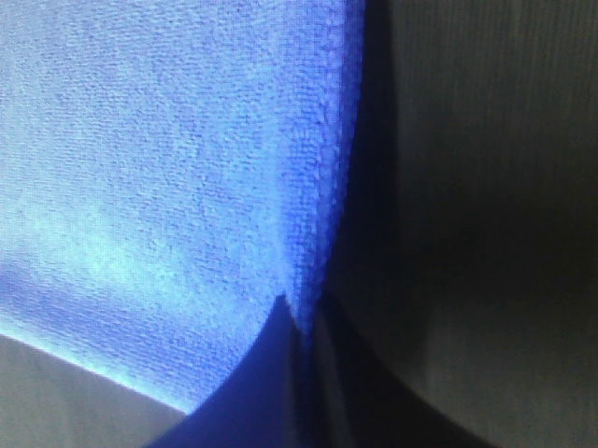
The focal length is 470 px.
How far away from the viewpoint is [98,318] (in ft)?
0.568

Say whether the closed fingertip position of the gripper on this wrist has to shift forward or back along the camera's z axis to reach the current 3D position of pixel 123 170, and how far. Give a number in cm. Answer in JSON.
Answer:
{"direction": "forward", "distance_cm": 3.1}

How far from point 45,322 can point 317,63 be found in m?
0.152

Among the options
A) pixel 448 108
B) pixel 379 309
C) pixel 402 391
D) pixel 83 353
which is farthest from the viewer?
pixel 83 353

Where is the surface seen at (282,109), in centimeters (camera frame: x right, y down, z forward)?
(-0.4, -2.5, 11.8)

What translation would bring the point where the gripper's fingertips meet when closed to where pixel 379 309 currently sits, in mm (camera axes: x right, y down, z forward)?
(22, -4, 6)

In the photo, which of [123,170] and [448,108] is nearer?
[448,108]

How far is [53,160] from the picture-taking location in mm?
165

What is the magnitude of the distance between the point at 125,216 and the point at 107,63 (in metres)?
0.048

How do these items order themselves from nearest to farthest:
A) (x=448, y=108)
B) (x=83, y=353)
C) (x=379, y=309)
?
(x=448, y=108) → (x=379, y=309) → (x=83, y=353)

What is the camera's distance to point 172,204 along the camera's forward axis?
0.145m

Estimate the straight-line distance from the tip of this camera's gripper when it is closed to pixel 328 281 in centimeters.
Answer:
1.7

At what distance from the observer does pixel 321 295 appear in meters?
0.114

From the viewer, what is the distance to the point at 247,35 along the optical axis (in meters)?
0.119

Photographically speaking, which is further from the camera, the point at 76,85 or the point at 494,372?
the point at 76,85

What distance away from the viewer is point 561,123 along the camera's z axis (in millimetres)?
93

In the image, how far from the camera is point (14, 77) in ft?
0.533

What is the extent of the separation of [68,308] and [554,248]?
0.544 ft

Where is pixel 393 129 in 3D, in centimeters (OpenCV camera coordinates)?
(2.2, -1.8, 10.8)

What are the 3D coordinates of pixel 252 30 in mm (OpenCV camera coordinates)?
(-12, -44, 117)

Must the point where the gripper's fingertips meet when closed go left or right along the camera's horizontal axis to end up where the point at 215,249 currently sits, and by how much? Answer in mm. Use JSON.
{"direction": "left", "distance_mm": 25}

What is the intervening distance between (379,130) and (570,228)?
4.5 cm

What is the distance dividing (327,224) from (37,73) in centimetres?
11.2

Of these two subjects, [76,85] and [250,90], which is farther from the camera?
[76,85]

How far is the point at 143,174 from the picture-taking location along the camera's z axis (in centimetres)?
14.8

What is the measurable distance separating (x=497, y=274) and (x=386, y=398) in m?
0.051

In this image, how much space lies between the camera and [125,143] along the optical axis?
0.148 metres
